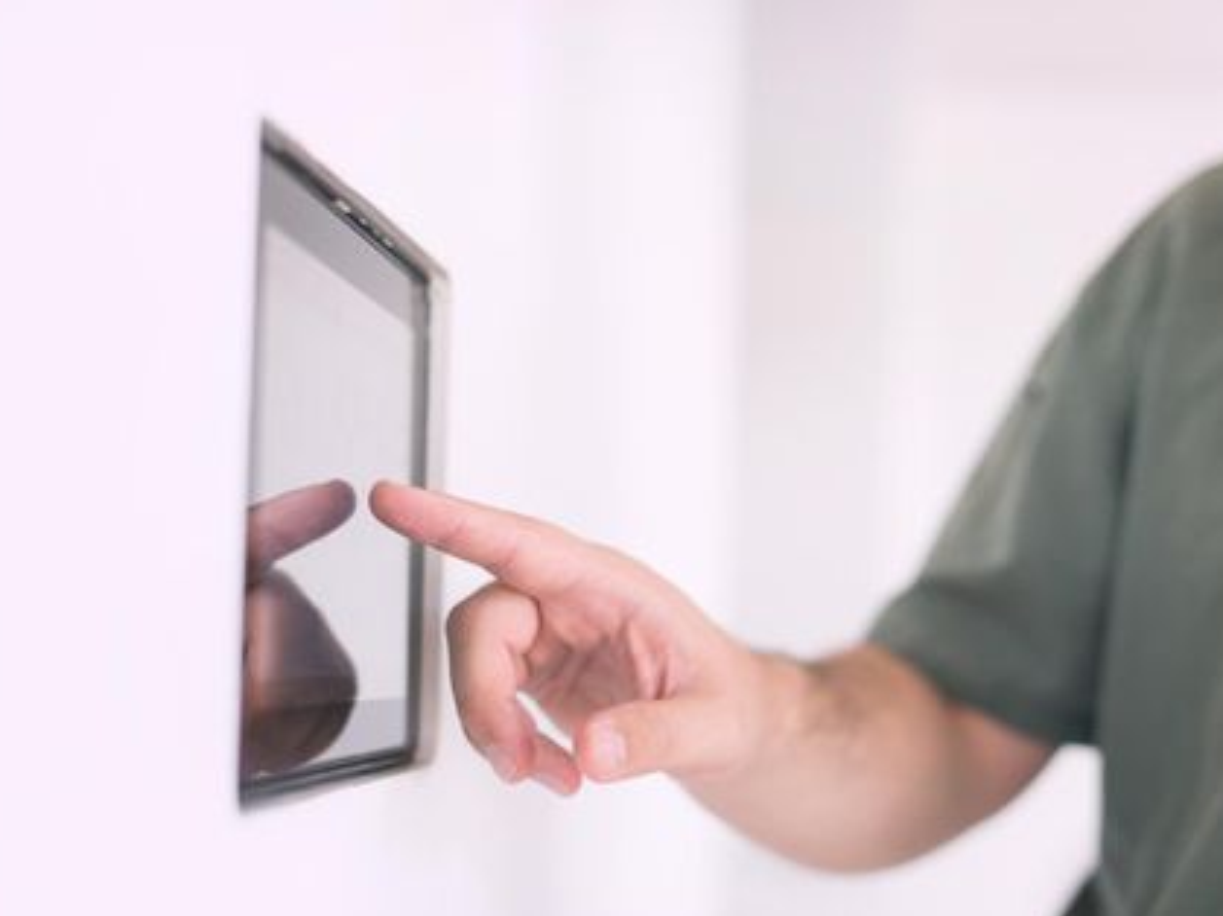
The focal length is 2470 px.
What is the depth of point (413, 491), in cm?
100.1
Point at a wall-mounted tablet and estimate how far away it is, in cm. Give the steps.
Position in the image: (322, 482)
Opposite edges: (334, 179), (334, 780)
Apparent size = 780 - 179 = 601 px
Physical size: about 24.0 cm
Depth = focal length * physical size / apparent size = 2470 * 24.0 / 601 = 98.6 cm
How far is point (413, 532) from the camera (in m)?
1.004
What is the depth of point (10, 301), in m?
0.830
